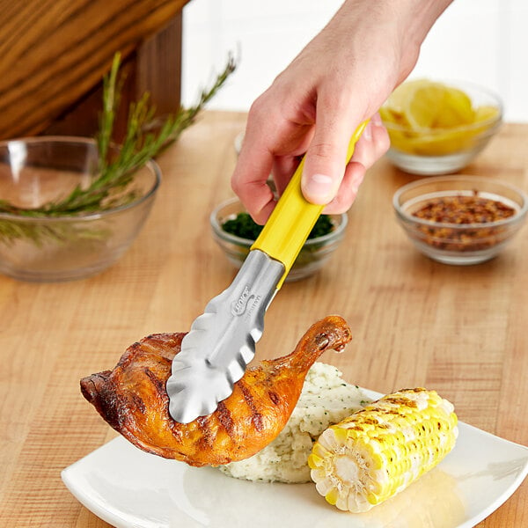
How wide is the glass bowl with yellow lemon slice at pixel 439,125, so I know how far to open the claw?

The width across the glass bowl with yellow lemon slice at pixel 439,125 works out to 0.11 m.

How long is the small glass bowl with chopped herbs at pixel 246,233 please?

The length of the small glass bowl with chopped herbs at pixel 246,233 is about 0.10 m.

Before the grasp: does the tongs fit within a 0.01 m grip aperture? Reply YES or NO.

NO

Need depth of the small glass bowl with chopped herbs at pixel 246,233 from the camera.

From the lens, the small glass bowl with chopped herbs at pixel 246,233 is about 1.22 m away.

